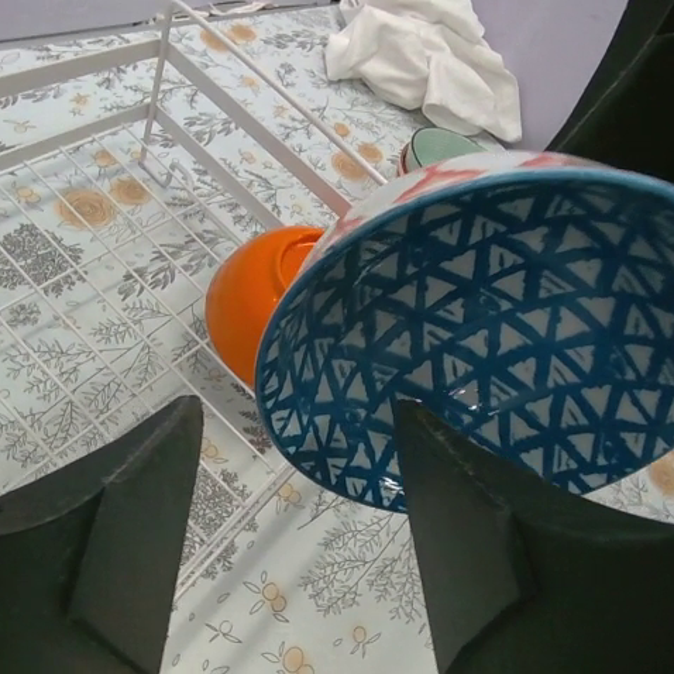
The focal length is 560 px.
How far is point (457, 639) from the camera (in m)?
0.089
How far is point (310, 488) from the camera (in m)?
0.358
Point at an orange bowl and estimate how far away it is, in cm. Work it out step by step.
Pixel: (248, 285)
Edge pixels: (221, 356), (279, 229)
Span in pixels = √((279 - 221)² + (356 - 229)²) = 140 px
Actual span ≈ 8.3 cm
Distance = focal length × actual span / span in pixels = 560 × 8.3 / 140 = 33.2 cm
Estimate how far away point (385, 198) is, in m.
0.117
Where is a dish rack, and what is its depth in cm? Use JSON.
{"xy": [186, 193], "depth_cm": 45.1}
